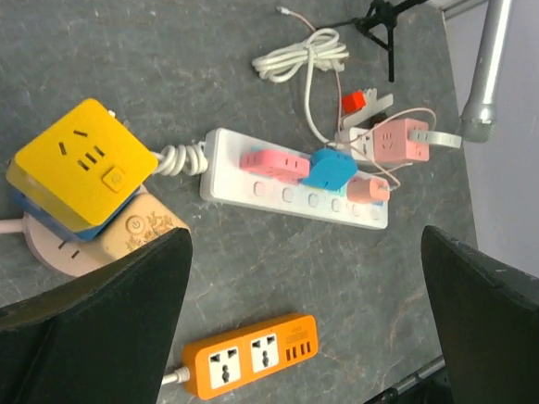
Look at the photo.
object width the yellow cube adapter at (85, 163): 7 centimeters
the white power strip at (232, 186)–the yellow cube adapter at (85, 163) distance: 21 centimeters
